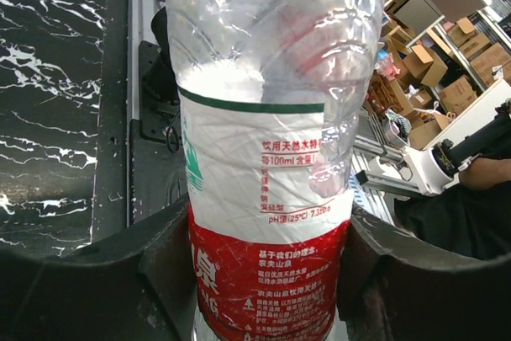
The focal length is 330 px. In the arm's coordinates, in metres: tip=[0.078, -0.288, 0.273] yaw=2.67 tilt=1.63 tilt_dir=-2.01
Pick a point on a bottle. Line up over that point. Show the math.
Bottle: pixel (275, 24)
Where the gripper would land: (101, 331)
Error right in the picture ≈ -0.051 m, after correcting for the viewing angle (in raw pixels, the point is right of the landing spot)
Error up in the picture ≈ -0.026 m, after correcting for the viewing angle (in raw pixels, the point is above the landing spot)
Picture right, in the arm's axes = (cos(yaw), sin(yaw)) = (cos(2.67), sin(2.67)) = (-0.891, 0.454)
Picture up, in the arm's axes = (-sin(yaw), cos(yaw)) = (-0.454, -0.891)
Move = error right · picture right + error up · picture up = -0.051 · (-0.891, 0.454) + (-0.026) · (-0.454, -0.891) = (0.057, 0.000) m
Target = tip + move = (0.078, -0.288) + (0.057, 0.000) = (0.135, -0.288) m
Length of the move = √(0.057² + 0.000²) = 0.057 m
Lined up already (within 0.02 m)? 0.057 ≥ 0.02, so no
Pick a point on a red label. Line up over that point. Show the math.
Red label: pixel (267, 295)
Where the gripper would land: (101, 331)
Error right in the picture ≈ -0.017 m, after correcting for the viewing angle (in raw pixels, the point is right of the landing spot)
Error up in the picture ≈ -0.057 m, after correcting for the viewing angle (in raw pixels, the point is above the landing spot)
Picture right, in the arm's axes = (cos(yaw), sin(yaw)) = (cos(2.67), sin(2.67)) = (-0.891, 0.454)
Picture up, in the arm's axes = (-sin(yaw), cos(yaw)) = (-0.454, -0.891)
Move = error right · picture right + error up · picture up = -0.017 · (-0.891, 0.454) + (-0.057) · (-0.454, -0.891) = (0.041, 0.043) m
Target = tip + move = (0.078, -0.288) + (0.041, 0.043) = (0.119, -0.245) m
Length of the move = √(0.041² + 0.043²) = 0.059 m
Lined up already (within 0.02 m)? 0.059 ≥ 0.02, so no
